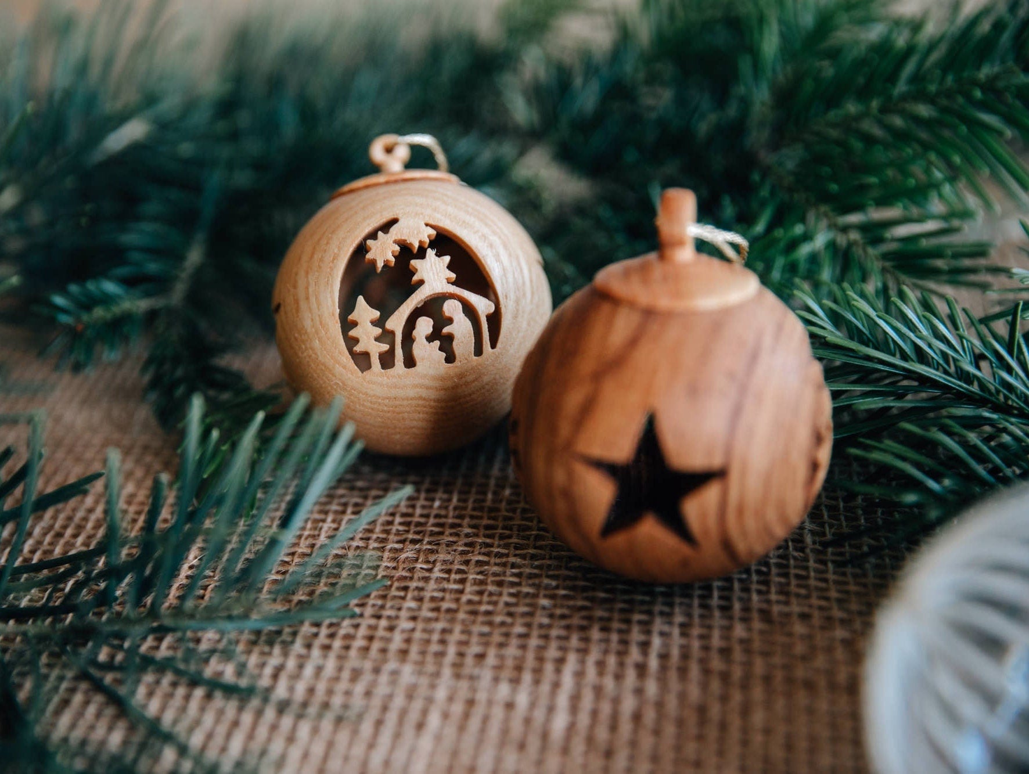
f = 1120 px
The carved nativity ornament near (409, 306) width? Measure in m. Approx. 0.057 m
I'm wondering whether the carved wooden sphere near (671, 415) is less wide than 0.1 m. Yes
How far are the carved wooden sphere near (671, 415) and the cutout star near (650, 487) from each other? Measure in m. Approx. 0.024 m
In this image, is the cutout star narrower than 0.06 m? Yes
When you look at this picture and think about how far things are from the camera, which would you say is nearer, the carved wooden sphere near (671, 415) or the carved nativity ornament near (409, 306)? The carved wooden sphere
